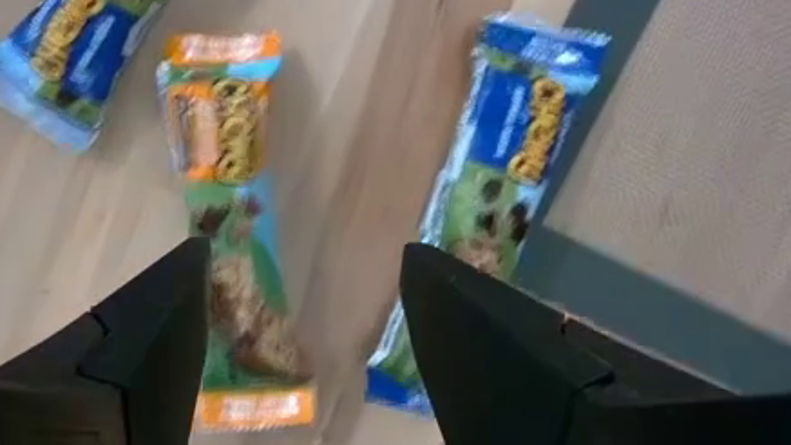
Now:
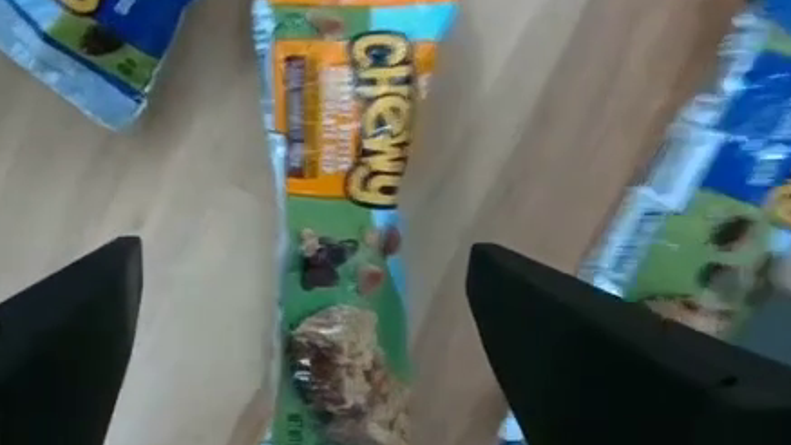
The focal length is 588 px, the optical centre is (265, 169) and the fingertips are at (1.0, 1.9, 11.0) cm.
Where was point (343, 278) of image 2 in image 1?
[222, 234]
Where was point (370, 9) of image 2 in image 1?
[228, 64]
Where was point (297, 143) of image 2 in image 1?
[184, 149]
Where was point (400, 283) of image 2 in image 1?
[267, 237]
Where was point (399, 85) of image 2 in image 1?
[243, 107]
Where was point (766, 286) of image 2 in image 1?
[521, 225]
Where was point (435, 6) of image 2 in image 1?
[267, 59]
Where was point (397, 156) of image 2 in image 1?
[245, 151]
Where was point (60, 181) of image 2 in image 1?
[48, 189]
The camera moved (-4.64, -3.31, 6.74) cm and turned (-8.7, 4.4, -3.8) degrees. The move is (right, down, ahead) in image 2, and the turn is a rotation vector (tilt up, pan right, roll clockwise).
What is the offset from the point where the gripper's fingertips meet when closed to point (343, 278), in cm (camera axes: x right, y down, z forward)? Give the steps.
Same point in image 1: (222, 234)
Lens distortion: small
With the camera's turn undone = (222, 234) rotated by (8.7, -4.4, 3.8) degrees = (175, 140)
Disparity in x = 175 - 343 = -168 px
Pixels from centre = 175 - 265 = -90 px
Depth = (focal length * move right - pixels from centre * move ahead) / disparity = (588 * (-4.64) - (-90) * 6.74) / (-168) = (-2728.32 - (-606.6)) / (-168) = -2121.72 / (-168) = 12.6 cm
Right of the camera = (x - centre x) * depth / focal length = (343 - 265) * 12.6 / 588 = 1.7 cm
Down from the camera = (y - centre y) * depth / focal length = (278 - 169) * 12.6 / 588 = 2.3 cm
Offset = (right, down, depth) - fingertips = (1.7, 2.3, 12.6) - (1.0, 1.9, 11.0) = (0.7, 0.4, 1.6) cm
Would the fingertips close on that exact spot? maybe
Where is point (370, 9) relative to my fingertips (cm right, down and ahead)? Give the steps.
Same point in image 1: (228, 64)
Lens distortion: small
With the camera's turn undone = (228, 64) rotated by (8.7, -4.4, 3.8) degrees = (190, -37)
Disparity in x = 190 - 370 = -180 px
Pixels from centre = 190 - 265 = -75 px
Depth = (focal length * move right - pixels from centre * move ahead) / disparity = (588 * (-4.64) - (-75) * 6.74) / (-180) = (-2728.32 - (-505.5)) / (-180) = -2222.82 / (-180) = 12.3 cm
Right of the camera = (x - centre x) * depth / focal length = (370 - 265) * 12.3 / 588 = 2.2 cm
Down from the camera = (y - centre y) * depth / focal length = (9 - 169) * 12.3 / 588 = -3.3 cm
Offset = (right, down, depth) - fingertips = (2.2, -3.3, 12.3) - (1.0, 1.9, 11.0) = (1.2, -5.2, 1.3) cm
Would the fingertips close on that exact spot? no
